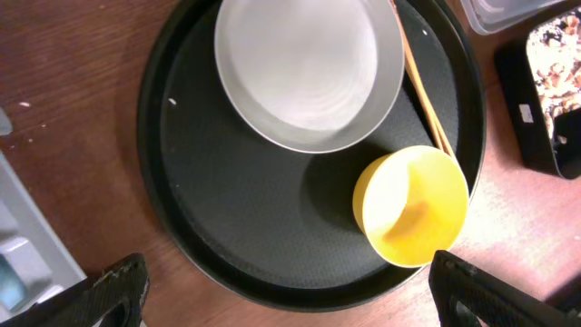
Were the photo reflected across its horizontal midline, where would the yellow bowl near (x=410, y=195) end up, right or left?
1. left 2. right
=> 2
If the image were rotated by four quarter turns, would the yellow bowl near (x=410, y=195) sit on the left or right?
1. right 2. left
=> 1
